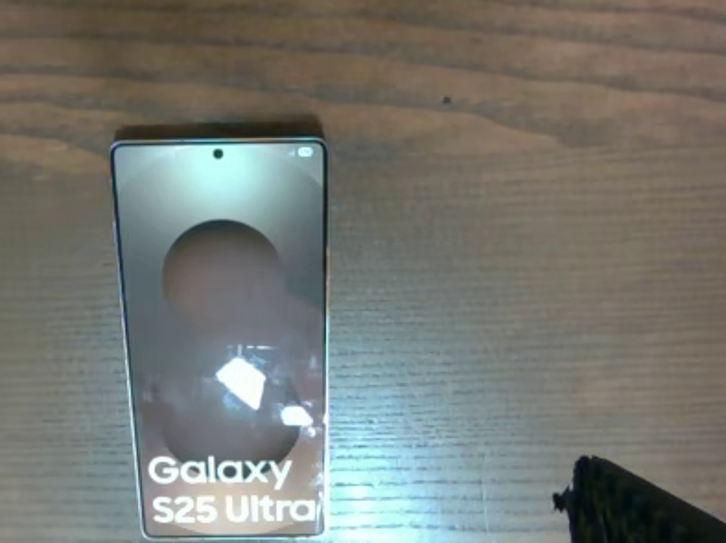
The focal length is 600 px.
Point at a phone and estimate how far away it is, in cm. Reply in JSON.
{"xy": [218, 197], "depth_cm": 21.3}
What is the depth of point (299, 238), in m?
0.219
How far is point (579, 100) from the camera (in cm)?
21.9
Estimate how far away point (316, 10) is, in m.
0.208
